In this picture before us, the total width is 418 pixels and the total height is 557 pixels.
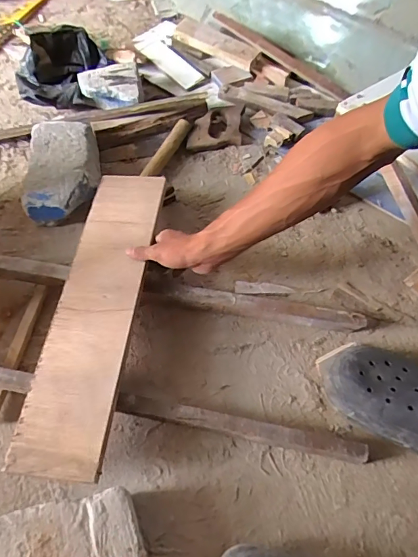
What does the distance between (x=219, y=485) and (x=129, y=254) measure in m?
0.345

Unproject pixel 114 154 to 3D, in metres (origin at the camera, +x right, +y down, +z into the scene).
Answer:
(-0.189, -0.248, 0.865)

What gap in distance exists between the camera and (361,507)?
555 mm

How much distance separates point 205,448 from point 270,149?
595 millimetres

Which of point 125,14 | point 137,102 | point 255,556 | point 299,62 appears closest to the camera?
point 255,556

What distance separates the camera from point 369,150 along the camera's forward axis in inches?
17.70

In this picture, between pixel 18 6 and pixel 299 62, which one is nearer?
pixel 299 62

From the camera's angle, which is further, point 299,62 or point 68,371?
point 299,62

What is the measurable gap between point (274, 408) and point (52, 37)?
87.7cm

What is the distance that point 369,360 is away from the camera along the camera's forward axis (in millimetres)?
591

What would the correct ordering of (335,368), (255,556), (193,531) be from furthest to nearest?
(335,368)
(193,531)
(255,556)

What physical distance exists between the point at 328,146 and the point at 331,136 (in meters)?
0.011

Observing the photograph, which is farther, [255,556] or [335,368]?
[335,368]

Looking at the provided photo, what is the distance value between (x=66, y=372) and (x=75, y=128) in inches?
18.68

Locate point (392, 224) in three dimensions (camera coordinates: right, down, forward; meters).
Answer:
(0.344, -0.101, 0.811)

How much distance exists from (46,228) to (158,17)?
77.2 centimetres

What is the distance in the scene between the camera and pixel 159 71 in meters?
1.000

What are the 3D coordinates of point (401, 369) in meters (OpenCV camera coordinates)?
(0.263, 0.124, 0.588)

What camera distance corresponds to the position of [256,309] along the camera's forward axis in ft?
2.194

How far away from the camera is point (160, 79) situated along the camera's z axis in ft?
3.277

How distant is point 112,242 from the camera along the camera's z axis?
0.677m

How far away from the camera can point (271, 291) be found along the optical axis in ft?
2.360

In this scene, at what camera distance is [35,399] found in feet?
1.804
